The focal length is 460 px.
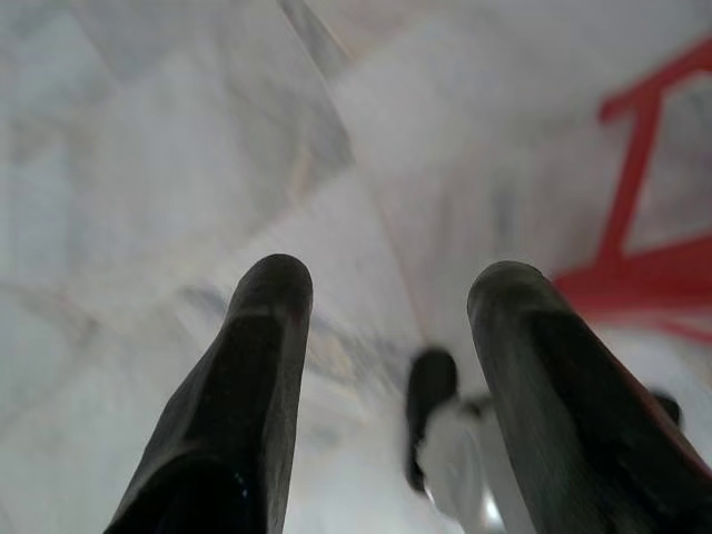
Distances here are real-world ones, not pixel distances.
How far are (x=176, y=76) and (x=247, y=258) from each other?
0.369 m

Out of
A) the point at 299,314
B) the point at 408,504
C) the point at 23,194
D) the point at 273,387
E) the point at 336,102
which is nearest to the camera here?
the point at 273,387

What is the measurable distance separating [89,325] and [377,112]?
1.776 ft

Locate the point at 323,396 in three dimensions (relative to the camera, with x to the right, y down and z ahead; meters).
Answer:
(-0.048, 0.188, 0.625)

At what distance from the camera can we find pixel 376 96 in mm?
664

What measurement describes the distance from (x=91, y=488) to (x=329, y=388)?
381 millimetres

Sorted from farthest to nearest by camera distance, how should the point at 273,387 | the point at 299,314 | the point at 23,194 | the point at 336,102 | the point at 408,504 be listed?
the point at 23,194, the point at 336,102, the point at 408,504, the point at 299,314, the point at 273,387

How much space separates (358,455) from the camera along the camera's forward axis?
613 millimetres

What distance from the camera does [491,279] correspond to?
0.097 m

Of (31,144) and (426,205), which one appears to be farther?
(31,144)

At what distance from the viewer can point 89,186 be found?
78.6cm

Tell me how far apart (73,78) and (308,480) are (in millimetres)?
834

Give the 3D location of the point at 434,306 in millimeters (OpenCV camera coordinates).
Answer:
(108, 61, 627)

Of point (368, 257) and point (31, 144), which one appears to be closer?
point (368, 257)

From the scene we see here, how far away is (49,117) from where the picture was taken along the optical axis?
0.839 m

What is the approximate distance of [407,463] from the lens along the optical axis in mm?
602

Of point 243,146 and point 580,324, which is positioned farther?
point 243,146

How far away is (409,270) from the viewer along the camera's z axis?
0.635m

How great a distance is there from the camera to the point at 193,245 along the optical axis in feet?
2.204

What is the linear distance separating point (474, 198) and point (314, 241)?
0.239 metres

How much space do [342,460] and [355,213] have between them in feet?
1.143

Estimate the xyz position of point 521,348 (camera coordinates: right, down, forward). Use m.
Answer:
(0.028, 0.015, 0.076)

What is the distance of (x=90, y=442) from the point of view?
64.8 centimetres
